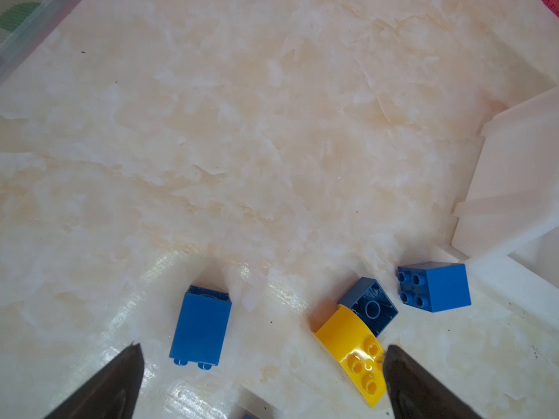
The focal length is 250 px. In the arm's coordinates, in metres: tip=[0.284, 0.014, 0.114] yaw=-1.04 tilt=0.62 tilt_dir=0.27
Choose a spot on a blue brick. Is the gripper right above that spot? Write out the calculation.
Blue brick: at (200, 328)
Where the gripper would land: (236, 301)
Offset right in the picture ≈ -0.026 m
Offset up in the picture ≈ -0.009 m
Picture right, in the arm's axes = (cos(yaw), sin(yaw)) = (cos(-1.04), sin(-1.04)) = (0.506, -0.862)
Picture up, in the arm's axes = (-sin(yaw), cos(yaw)) = (0.862, 0.506)
Move = offset right × picture right + offset up × picture up = -0.026 × (0.506, -0.862) + (-0.009) × (0.862, 0.506) = (-0.021, 0.018) m
Goal = tip + move = (0.284, 0.014) + (-0.021, 0.018) = (0.263, 0.032) m
Distance to move = √((-0.021)² + 0.018²) = 0.028 m
Lined up (within 0.02 m)? 0.028 ≥ 0.02, so no
